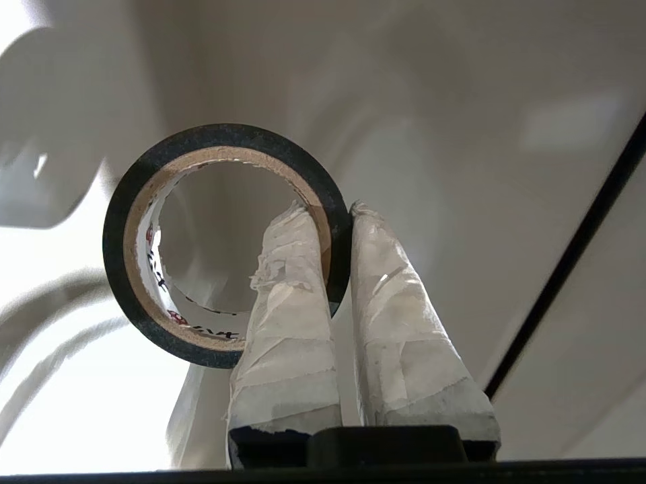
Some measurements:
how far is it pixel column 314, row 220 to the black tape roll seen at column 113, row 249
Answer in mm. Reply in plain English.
In the real scene, pixel column 314, row 220 and the black tape roll seen at column 113, row 249 are separated by 59 mm, point to point.

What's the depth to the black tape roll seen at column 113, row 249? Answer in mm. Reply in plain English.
From the lens, the black tape roll seen at column 113, row 249 is about 122 mm away.

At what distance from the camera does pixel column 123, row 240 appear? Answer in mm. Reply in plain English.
Along the camera's viewing axis, pixel column 123, row 240 is 122 mm out.

